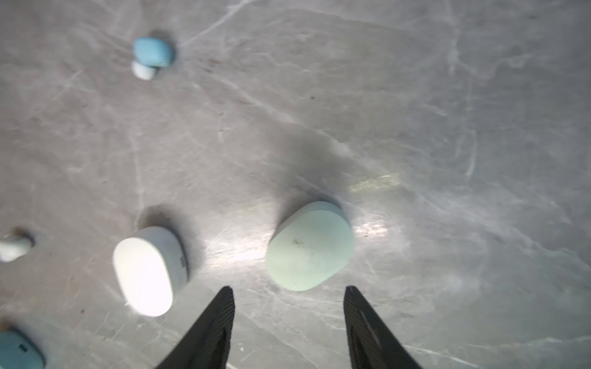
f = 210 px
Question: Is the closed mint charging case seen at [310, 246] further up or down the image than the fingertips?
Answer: up

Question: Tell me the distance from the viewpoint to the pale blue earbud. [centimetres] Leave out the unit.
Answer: 12.6

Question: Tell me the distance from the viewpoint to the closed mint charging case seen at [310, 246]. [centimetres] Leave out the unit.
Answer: 12.3

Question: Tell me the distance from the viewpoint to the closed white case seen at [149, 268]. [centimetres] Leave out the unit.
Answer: 14.4

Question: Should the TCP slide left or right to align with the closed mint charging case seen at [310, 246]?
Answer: right

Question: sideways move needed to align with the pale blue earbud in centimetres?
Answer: left by 8.0

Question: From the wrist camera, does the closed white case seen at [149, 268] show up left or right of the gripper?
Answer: left

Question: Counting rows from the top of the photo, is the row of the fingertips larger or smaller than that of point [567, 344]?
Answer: smaller

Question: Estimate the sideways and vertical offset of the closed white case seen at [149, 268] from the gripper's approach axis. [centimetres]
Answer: left by 9.5 / down by 3.0

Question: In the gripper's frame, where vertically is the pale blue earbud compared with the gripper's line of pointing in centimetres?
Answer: up by 9.4

